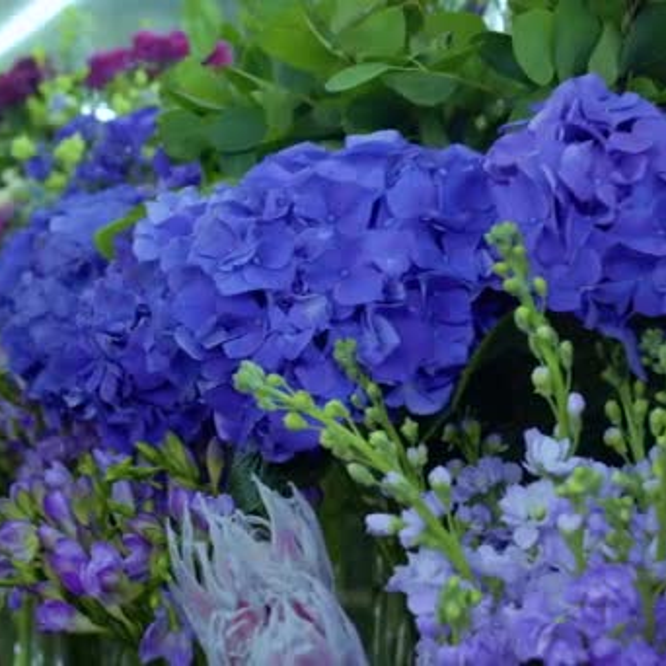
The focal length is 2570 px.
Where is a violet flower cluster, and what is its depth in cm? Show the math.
Position in the image: (324, 277)
Edge pixels: (152, 316), (491, 222)
Apparent size = sqrt((491 - 152)^2 + (316 - 222)^2) = 352 px
Physical size ≈ 16.9 cm
Distance from the camera = focal length * physical size / apparent size = 2570 * 16.9 / 352 = 123.4 cm
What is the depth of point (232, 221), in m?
1.243
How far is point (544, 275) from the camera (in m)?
1.184
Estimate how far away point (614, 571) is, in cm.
99.8
